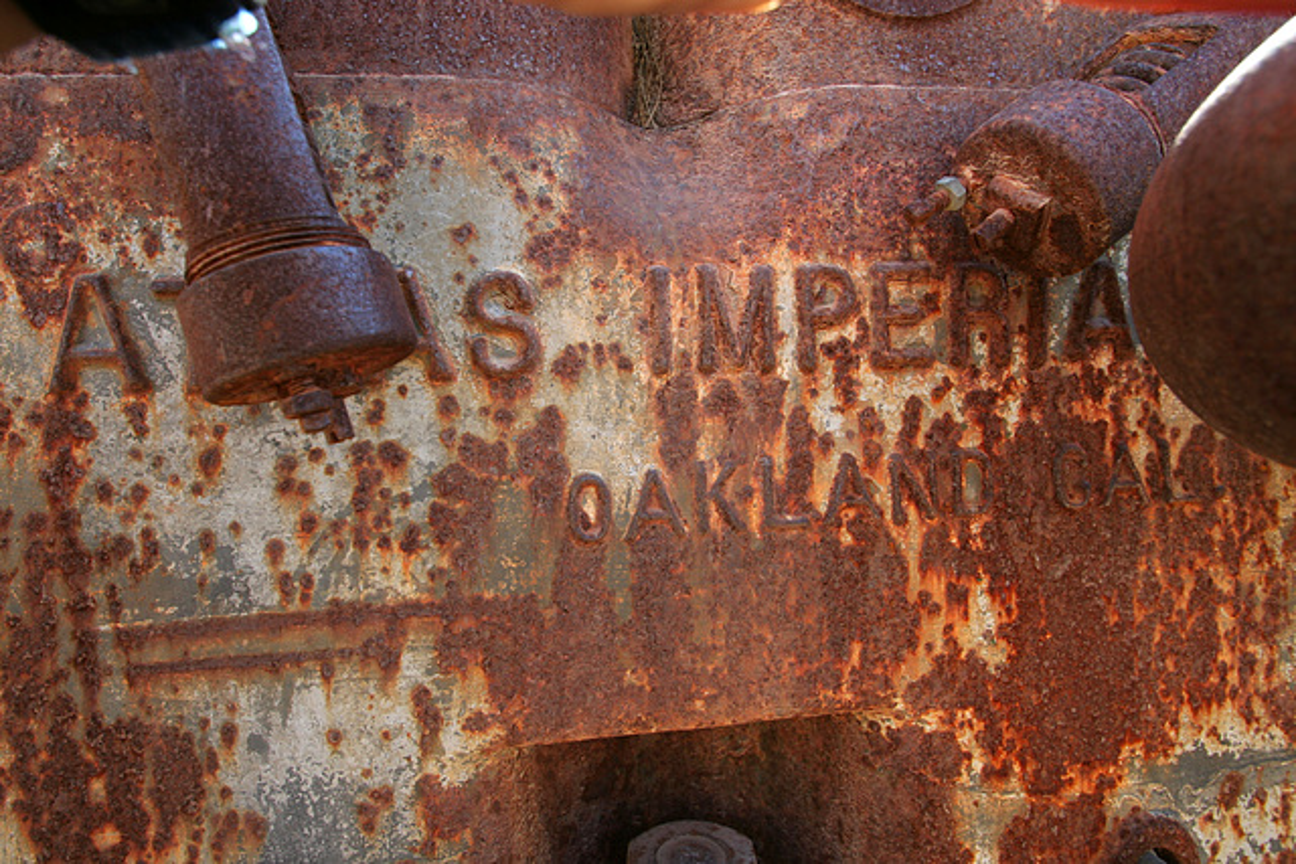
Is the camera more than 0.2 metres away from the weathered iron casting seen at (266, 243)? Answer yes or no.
yes
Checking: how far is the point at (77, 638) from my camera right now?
Depth: 0.465 metres.
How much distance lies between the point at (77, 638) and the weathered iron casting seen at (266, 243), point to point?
It comes to 0.228 metres.
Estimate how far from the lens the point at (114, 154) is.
Estimated at 0.477 metres.
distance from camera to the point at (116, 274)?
Looks like 0.475 metres.
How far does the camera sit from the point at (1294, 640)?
Somewhere near 0.544 metres.
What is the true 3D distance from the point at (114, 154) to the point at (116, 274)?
Just about 0.060 metres.
